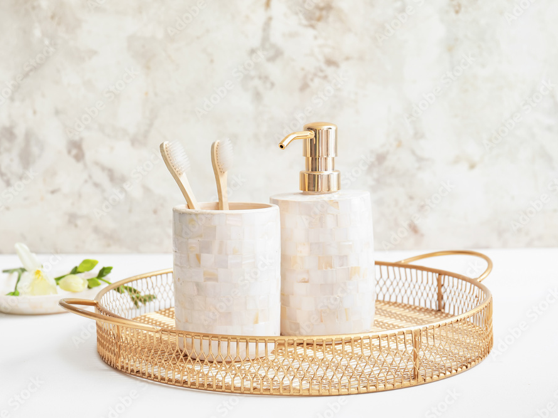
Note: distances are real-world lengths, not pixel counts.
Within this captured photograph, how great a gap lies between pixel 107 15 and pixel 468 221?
2.77 feet

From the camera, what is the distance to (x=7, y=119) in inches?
45.2

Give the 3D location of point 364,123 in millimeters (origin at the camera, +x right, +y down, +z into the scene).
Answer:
(172, -173, 1176)

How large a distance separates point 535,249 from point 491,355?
767mm

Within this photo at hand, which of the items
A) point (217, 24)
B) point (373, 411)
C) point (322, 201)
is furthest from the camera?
point (217, 24)

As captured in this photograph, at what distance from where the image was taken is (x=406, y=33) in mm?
1150

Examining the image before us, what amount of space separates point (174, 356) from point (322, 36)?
0.83 meters

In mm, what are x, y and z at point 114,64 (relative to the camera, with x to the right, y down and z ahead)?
(-323, -285, 1136)

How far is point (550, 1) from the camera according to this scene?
3.79ft

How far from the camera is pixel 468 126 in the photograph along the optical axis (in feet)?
3.90

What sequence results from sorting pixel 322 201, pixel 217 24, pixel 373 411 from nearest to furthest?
pixel 373 411
pixel 322 201
pixel 217 24

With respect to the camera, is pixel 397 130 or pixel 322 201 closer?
pixel 322 201

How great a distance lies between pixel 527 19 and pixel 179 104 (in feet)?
2.33

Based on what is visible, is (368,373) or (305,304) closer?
(368,373)

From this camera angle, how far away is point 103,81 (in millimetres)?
1140

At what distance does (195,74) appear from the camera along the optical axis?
1.14 meters

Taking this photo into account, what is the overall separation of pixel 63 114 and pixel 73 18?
19cm

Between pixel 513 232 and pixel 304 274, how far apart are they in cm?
84

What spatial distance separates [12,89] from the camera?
114 cm

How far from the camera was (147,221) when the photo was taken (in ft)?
3.93

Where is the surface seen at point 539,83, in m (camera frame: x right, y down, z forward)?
(0.53, -0.25, 1.19)

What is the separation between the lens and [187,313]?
50 centimetres

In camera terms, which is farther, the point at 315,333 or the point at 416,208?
the point at 416,208
